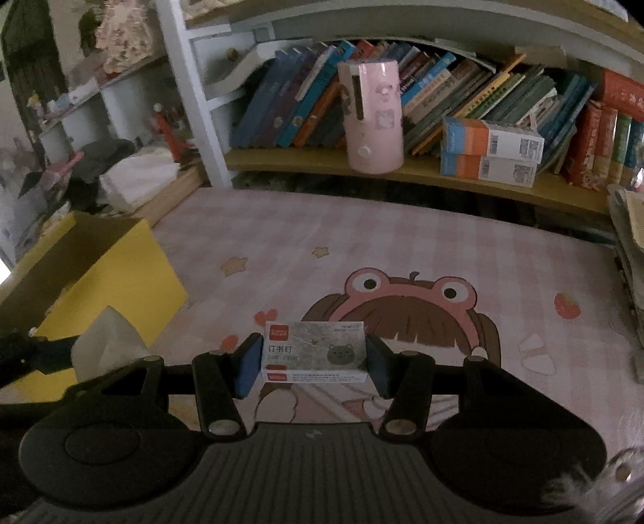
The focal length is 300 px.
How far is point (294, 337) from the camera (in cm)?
14.3
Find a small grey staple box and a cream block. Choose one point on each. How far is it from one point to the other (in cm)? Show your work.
Small grey staple box: at (316, 350), depth ≈ 13.8 cm
Cream block: at (106, 346), depth ≈ 12.4 cm
Difference across the image ≈ 10.7 cm
Depth difference = 13.8 − 12.4 = 1.4 cm
Total distance = √(difference across the image² + depth difference²) = √(10.7² + 1.4²) = 10.8 cm
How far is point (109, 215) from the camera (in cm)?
47.9
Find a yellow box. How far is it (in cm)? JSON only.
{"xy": [120, 275], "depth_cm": 25.2}
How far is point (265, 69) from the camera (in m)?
0.45
